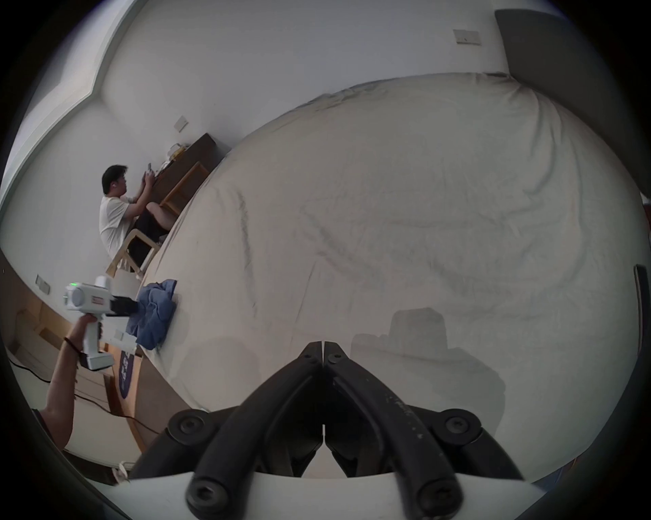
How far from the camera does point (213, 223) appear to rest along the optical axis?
1.626 ft

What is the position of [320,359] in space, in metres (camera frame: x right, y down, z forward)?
(-0.002, 0.048, 0.085)

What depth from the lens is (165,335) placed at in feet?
1.127

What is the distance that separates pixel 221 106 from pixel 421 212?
163.9cm

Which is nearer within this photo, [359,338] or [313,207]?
[359,338]

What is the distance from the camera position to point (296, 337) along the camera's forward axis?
0.690 ft

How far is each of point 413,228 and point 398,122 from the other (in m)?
0.364

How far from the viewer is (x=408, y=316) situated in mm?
171

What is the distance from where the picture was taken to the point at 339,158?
383 mm

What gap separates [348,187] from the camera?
313 mm

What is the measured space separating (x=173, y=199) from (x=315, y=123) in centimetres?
112.9

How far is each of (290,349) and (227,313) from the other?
14.2cm

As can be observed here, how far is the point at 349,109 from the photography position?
58.8cm

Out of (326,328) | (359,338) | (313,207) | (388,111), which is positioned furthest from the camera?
(388,111)

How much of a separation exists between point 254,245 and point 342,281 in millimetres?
195

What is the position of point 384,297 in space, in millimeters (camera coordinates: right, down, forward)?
(61, 38, 192)

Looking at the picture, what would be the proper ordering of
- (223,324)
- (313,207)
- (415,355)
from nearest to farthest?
1. (415,355)
2. (223,324)
3. (313,207)

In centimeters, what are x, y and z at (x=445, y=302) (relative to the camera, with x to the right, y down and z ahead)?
(11.6, 4.2, 16.2)

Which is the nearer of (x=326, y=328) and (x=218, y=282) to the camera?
(x=326, y=328)

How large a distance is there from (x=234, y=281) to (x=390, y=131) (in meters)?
0.462

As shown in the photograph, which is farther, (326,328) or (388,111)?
(388,111)

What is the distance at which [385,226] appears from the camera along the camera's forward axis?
0.786 ft

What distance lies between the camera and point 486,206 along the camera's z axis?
18.7 cm
